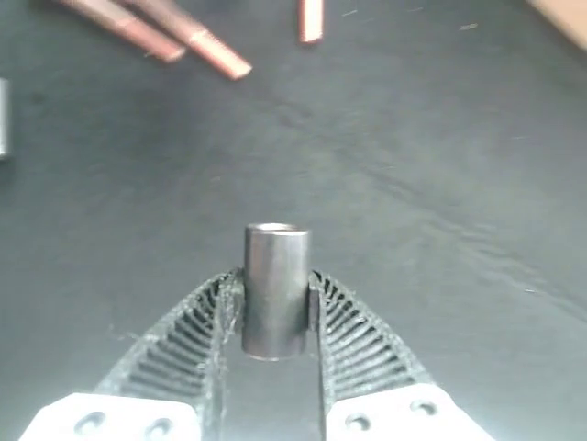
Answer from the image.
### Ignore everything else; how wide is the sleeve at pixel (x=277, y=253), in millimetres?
18 mm

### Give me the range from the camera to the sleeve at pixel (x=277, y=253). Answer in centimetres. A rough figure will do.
12 cm

